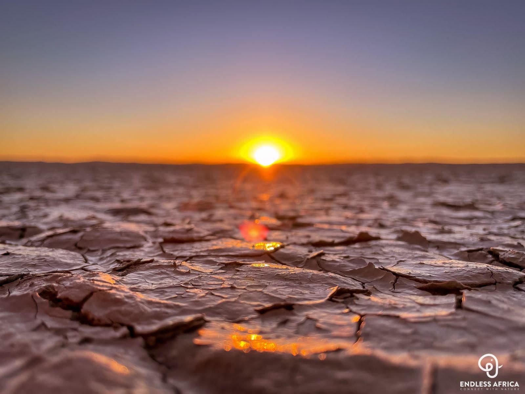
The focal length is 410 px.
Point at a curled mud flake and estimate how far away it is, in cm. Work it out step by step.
Location: (444, 287)
Edges: (416, 287), (471, 287)
Span in pixels = 471 - 416 = 55 px
Physical span ≈ 5.0 cm
Depth = focal length × physical span / span in pixels = 410 × 5.0 / 55 = 37.3 cm
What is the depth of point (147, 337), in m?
0.289
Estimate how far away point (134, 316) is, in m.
0.311
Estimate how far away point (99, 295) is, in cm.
32.9
